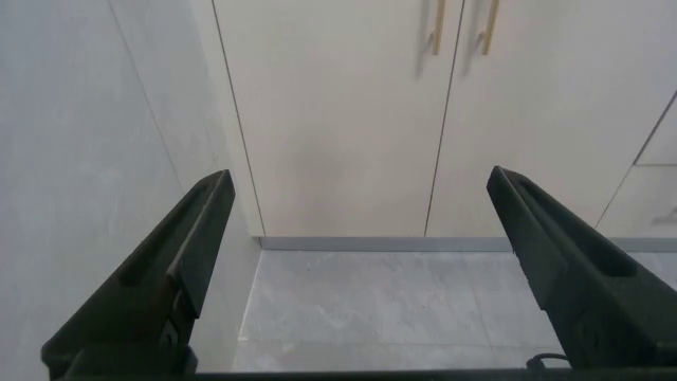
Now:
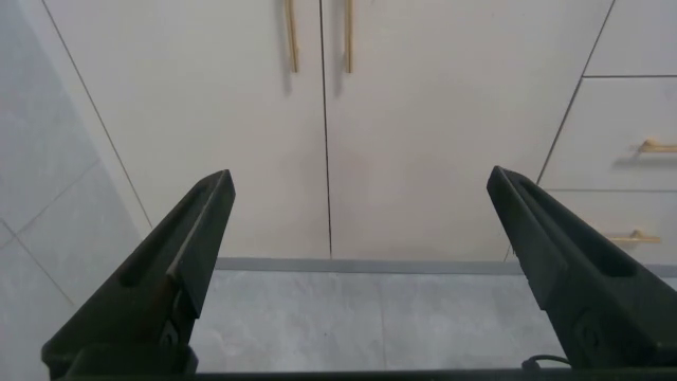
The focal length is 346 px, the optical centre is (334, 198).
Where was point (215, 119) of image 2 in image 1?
[345, 99]
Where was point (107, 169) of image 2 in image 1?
[230, 150]
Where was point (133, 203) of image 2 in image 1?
[248, 183]
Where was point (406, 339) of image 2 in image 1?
[500, 309]
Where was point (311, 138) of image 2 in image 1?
[431, 117]
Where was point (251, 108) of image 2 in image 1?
[382, 89]
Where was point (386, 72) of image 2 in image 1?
[513, 54]
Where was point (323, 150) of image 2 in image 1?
[440, 129]
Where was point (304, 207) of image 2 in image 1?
[410, 185]
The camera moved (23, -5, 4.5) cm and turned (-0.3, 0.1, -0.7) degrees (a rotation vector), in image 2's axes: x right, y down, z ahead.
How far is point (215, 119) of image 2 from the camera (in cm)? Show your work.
In image 1: (345, 99)
Lens distortion: small
Without the rotation = (345, 99) rotated by (0.3, -0.1, 0.7) degrees = (346, 97)
Disparity in x = 346 - 215 = 131 px
Pixels from centre = 346 - 334 = 12 px
Depth = (focal length * move right - pixels from centre * move ahead) / disparity = (346 * 23 - 12 * 4.5) / 131 = (7958 - 54) / 131 = 7904 / 131 = 60.3 cm
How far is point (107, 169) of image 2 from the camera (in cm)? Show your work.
In image 1: (230, 150)
Lens distortion: small
Without the rotation = (230, 150) rotated by (0.3, -0.1, 0.7) degrees = (230, 147)
Disparity in x = 230 - 107 = 123 px
Pixels from centre = 230 - 334 = -104 px
Depth = (focal length * move right - pixels from centre * move ahead) / disparity = (346 * 23 - (-104) * 4.5) / 123 = (7958 - (-468)) / 123 = 8426 / 123 = 68.5 cm
